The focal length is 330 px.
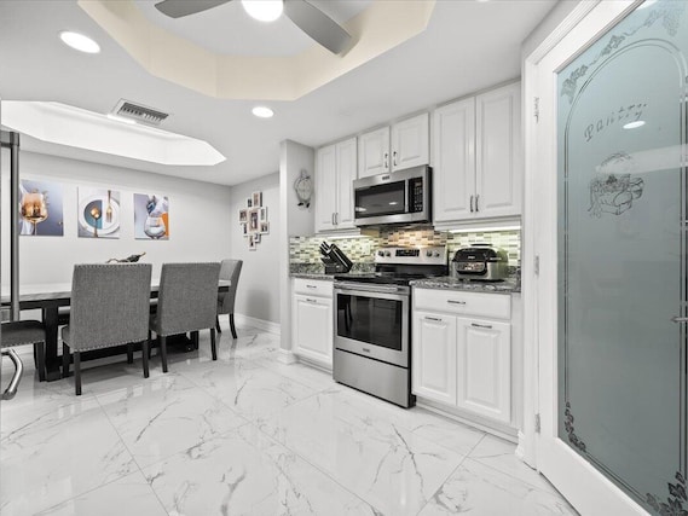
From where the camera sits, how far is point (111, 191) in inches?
175

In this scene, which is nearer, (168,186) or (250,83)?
(250,83)

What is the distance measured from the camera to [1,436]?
78.8 inches

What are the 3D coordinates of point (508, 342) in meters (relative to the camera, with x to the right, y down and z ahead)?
(0.94, 0.48, 1.81)

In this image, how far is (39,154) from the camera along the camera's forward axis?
3954 millimetres

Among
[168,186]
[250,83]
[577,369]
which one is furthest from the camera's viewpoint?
[168,186]

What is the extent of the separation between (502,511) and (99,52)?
10.4ft

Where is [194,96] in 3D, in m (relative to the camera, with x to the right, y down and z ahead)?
(-1.11, -1.21, 2.49)

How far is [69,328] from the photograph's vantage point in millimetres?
2696

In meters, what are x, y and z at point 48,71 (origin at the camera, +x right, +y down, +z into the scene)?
(-1.89, -1.20, 2.19)

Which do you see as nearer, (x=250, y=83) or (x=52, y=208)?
(x=250, y=83)

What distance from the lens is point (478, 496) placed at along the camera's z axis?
1.43m

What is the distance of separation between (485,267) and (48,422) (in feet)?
9.74

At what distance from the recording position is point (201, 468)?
5.46 ft

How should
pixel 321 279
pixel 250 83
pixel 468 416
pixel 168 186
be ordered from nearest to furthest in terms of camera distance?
pixel 468 416, pixel 250 83, pixel 321 279, pixel 168 186

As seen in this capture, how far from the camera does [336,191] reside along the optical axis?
3269 mm

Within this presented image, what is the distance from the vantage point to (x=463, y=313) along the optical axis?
200cm

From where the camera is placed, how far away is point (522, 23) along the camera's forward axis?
161cm

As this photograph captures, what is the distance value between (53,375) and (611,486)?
3887mm

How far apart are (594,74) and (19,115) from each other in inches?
193

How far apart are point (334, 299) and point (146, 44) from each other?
87.0 inches

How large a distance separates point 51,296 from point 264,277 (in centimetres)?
249

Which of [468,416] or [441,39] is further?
[468,416]
